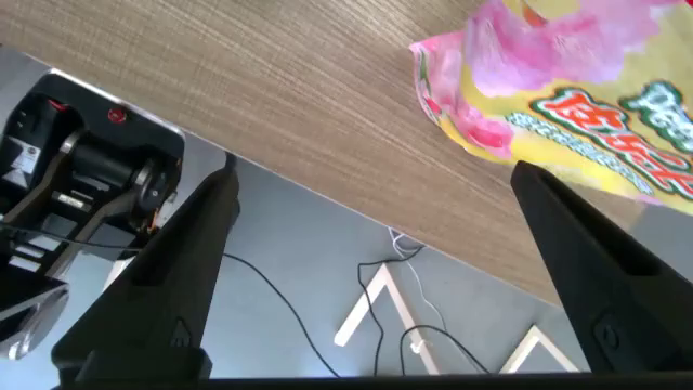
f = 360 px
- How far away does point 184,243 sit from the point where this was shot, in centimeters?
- Approximately 9cm
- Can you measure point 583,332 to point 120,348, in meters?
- Approximately 0.10m
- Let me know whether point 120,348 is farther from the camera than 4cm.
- Yes
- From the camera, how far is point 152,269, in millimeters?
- Approximately 79mm
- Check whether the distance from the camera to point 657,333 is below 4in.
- Yes
